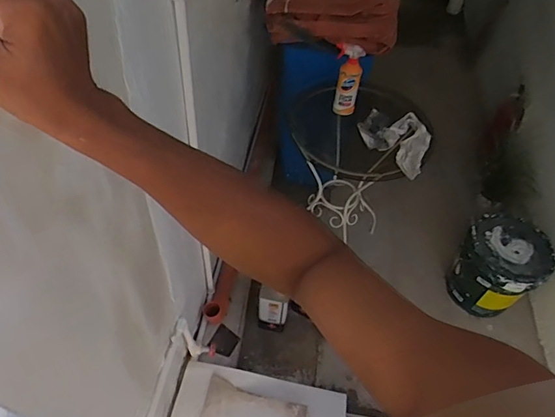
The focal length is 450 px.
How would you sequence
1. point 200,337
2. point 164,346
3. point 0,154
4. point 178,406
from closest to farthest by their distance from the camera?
1. point 0,154
2. point 164,346
3. point 178,406
4. point 200,337

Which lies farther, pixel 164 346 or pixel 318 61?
pixel 318 61

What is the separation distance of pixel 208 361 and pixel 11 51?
1.356 metres

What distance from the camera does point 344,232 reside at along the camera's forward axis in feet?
5.844

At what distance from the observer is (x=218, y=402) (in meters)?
1.440

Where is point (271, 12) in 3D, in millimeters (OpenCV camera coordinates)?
(-20, -695, 1588)

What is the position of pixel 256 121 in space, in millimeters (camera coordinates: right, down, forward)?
(-87, -368, 1892)

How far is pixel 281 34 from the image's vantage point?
1588 millimetres

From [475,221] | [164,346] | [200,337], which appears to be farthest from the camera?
[475,221]

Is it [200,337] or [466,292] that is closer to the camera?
[200,337]

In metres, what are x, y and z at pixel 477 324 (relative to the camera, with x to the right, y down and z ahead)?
(0.839, 0.486, 1.880)

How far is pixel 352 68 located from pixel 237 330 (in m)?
0.976

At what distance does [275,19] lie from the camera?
1.586 m

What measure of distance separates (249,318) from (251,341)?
89 millimetres

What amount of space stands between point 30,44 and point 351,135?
58.79 inches

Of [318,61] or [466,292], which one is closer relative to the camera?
[318,61]

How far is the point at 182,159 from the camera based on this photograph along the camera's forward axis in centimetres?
38.1

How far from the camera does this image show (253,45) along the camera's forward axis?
169.9 centimetres

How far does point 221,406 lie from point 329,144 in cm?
97.8

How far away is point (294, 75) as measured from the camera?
163.3 centimetres

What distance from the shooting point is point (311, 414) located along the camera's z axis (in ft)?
4.690

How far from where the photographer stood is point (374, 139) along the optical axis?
56.87 inches

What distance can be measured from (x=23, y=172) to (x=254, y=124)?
1458 millimetres
